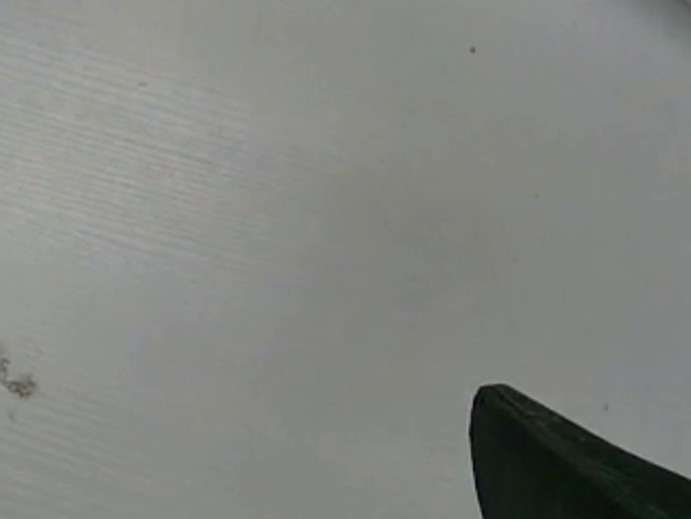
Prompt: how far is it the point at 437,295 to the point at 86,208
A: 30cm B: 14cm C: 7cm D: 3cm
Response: B

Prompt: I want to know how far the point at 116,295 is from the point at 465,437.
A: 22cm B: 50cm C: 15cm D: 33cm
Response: C

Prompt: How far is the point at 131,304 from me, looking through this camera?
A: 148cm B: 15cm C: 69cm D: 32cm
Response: D

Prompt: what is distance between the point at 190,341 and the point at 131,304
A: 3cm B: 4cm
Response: A

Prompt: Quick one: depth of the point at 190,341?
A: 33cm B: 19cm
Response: A

